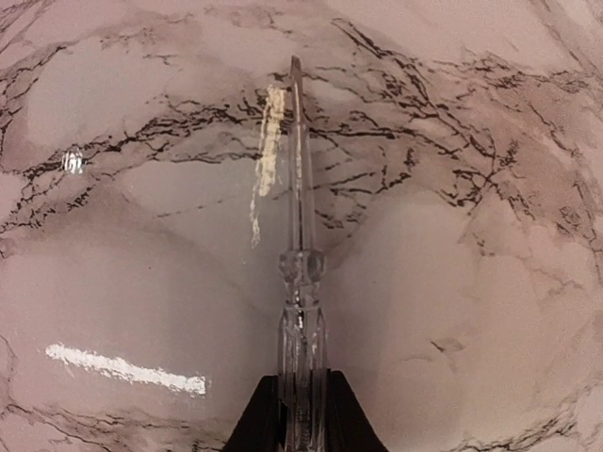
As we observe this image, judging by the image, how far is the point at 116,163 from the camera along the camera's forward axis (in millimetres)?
93

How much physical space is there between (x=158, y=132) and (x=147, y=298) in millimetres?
52

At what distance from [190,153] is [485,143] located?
0.10 meters

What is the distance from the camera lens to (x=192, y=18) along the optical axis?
0.09m

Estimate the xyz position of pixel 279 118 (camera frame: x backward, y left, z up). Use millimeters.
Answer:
(-94, 4, 32)

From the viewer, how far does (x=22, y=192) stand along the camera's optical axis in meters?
0.09

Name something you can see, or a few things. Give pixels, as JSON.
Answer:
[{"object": "clear stick", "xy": [300, 273]}]

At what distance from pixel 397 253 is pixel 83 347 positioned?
0.369ft

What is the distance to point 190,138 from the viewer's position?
0.308ft

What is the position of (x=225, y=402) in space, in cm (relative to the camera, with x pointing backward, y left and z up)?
(-9.5, 2.3, -5.9)

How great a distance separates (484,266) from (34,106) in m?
0.18

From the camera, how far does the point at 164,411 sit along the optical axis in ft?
0.31

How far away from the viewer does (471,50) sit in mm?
96

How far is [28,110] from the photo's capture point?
0.303 feet

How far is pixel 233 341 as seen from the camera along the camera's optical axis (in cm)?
9.5
